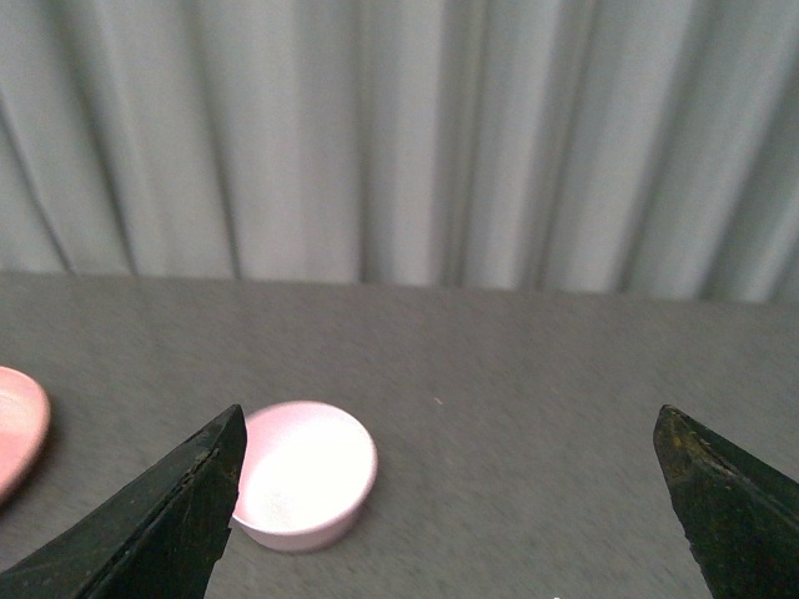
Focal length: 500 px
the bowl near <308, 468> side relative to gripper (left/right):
left
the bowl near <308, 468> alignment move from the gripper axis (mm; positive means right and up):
-88, -269
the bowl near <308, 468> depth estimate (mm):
432
